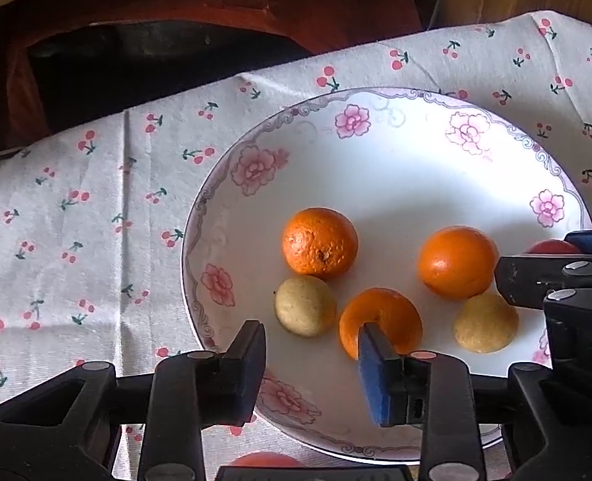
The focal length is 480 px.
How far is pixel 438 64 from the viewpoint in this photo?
0.920 feet

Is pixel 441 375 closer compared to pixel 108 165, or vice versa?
pixel 441 375

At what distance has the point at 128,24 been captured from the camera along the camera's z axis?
0.322 meters

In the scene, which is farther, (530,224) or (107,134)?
(107,134)

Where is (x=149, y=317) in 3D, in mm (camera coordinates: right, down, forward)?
(-70, 37, 222)

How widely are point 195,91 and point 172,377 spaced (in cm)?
24.1

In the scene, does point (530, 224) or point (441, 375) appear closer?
point (441, 375)

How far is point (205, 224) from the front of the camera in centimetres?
21.2

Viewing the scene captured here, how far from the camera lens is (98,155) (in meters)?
0.281

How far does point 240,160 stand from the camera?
22.9 centimetres

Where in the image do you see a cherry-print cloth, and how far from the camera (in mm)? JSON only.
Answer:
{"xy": [26, 239], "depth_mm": 252}

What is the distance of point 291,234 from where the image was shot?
204 mm

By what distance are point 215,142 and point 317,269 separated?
11.9 cm

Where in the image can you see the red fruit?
(551, 247)

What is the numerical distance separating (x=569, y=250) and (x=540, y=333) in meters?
0.047

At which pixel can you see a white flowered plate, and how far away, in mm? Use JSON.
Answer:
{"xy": [379, 174], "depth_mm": 246}

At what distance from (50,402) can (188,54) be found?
0.321 metres

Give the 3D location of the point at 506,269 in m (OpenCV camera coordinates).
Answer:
(0.076, 0.011, 0.161)

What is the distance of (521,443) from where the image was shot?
7.7cm

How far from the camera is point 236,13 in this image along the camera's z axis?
0.293 metres
